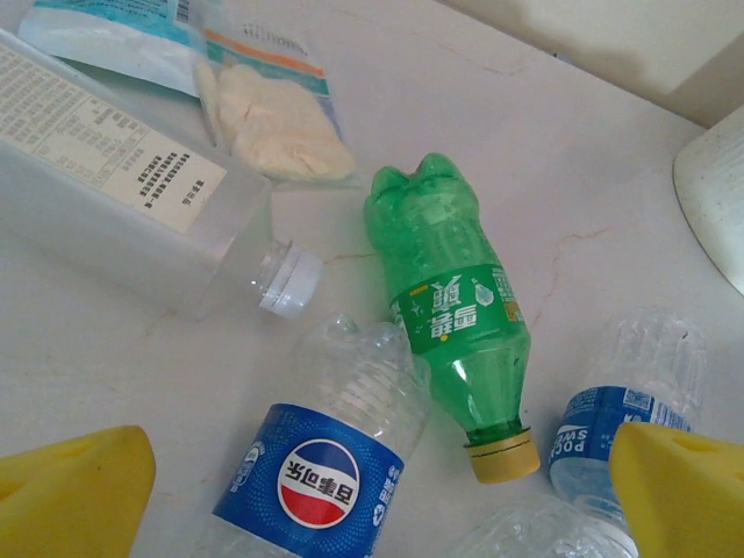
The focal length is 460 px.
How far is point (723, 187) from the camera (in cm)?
42.6
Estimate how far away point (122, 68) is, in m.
0.228
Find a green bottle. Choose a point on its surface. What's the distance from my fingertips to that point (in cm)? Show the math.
Where the fingertips would meet: pixel (380, 448), depth ~ 9.4 cm
Green bottle: pixel (456, 307), depth ~ 20.2 cm
Forward = object depth - fingertip depth = 20.2 - 9.4 = 10.8 cm
Right of the fingertips ~ 3.5 cm
Down from the fingertips ~ -2.2 cm
Straight-line distance = sqrt(forward**2 + right**2 + down**2) = sqrt(10.8**2 + 3.5**2 + (-2.2)**2) = 11.6 cm
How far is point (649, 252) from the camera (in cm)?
39.9
